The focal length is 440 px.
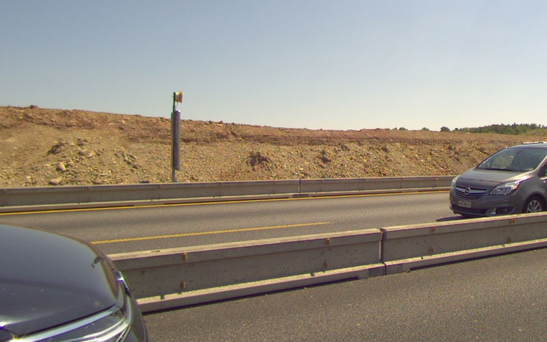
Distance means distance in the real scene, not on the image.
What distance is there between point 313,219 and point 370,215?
4.26ft

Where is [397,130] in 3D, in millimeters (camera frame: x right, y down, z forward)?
(14694, -4594, 50119)

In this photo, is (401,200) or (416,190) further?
(416,190)

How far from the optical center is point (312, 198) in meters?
11.4

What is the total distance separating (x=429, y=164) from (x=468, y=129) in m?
39.5

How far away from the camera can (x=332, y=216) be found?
8.70 meters

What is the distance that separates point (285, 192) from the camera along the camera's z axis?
12.3 m

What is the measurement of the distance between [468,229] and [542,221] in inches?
65.8

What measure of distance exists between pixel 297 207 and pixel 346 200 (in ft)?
6.29

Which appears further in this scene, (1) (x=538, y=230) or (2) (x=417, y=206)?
(2) (x=417, y=206)

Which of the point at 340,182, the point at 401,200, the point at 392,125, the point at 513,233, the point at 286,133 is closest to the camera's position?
the point at 513,233

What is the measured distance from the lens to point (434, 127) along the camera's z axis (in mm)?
57666

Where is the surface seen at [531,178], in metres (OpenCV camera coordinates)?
(5.04, 0.16, 7.97)

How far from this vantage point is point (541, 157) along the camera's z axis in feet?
30.9

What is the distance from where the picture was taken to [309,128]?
45.2 m

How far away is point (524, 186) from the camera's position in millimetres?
8008

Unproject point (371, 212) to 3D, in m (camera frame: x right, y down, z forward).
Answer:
(2.10, 0.86, 9.15)

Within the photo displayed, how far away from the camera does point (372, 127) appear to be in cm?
4918

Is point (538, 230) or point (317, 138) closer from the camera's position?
point (538, 230)

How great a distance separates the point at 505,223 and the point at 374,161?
46.9 feet

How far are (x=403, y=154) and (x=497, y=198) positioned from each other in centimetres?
1337

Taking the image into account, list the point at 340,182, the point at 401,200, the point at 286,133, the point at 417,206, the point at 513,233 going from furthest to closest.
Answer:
the point at 286,133, the point at 340,182, the point at 401,200, the point at 417,206, the point at 513,233

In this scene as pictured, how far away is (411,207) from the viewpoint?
33.2 ft
